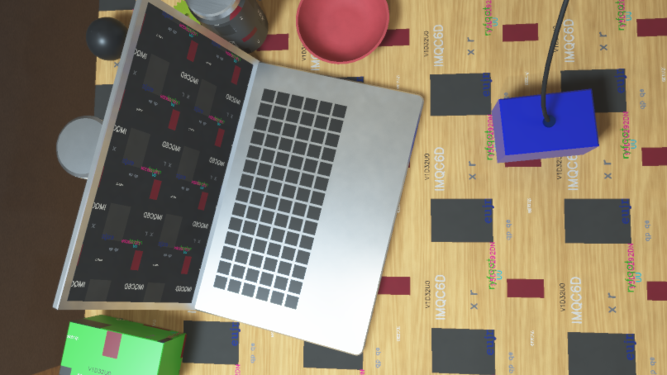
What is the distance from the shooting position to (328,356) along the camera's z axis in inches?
29.48

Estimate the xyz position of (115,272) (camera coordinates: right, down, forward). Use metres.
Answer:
(-0.234, 0.092, 0.642)

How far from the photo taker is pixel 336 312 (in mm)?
741

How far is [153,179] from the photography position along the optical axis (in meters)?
0.665

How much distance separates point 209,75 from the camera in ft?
2.333

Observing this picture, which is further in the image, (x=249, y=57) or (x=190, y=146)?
(x=249, y=57)

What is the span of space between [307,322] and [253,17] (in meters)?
0.378

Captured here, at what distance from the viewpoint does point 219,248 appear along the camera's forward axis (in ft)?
2.517

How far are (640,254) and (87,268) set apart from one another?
2.038 feet

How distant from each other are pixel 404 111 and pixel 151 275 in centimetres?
36.3

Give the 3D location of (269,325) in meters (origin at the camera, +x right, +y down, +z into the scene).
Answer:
(-0.081, 0.173, 0.750)

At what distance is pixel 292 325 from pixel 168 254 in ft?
0.575

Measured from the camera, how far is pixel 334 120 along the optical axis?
764mm

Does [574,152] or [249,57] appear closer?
[574,152]

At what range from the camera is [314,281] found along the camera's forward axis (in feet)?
2.454

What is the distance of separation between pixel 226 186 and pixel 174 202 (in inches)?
3.57

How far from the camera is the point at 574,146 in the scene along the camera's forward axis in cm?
67.3

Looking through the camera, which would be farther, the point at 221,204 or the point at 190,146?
the point at 221,204

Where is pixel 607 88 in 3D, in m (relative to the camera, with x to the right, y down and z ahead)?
(0.332, -0.120, 0.739)

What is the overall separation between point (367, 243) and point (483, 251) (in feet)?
0.465

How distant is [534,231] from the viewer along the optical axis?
733 mm
